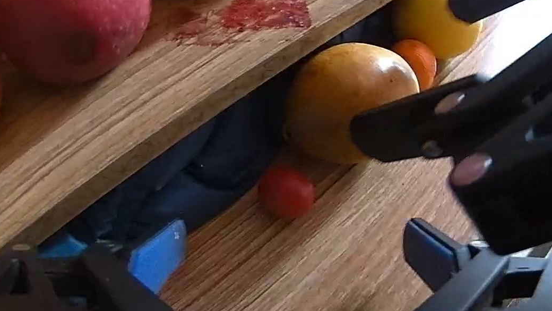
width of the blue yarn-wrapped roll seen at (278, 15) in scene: Can't see any blue yarn-wrapped roll
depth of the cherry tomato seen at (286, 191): 170 millimetres
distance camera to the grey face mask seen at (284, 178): No grey face mask in view
